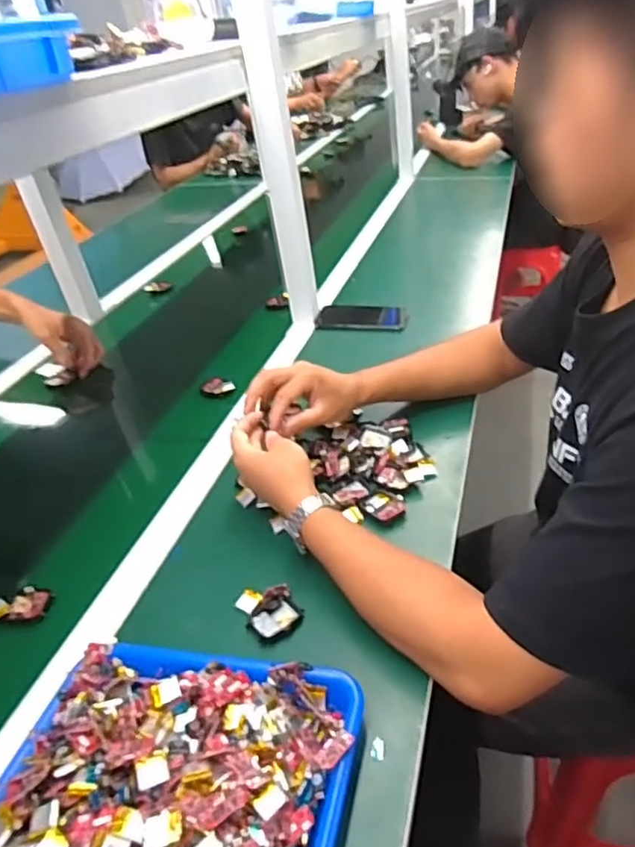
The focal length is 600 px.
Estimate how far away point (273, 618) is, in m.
0.557
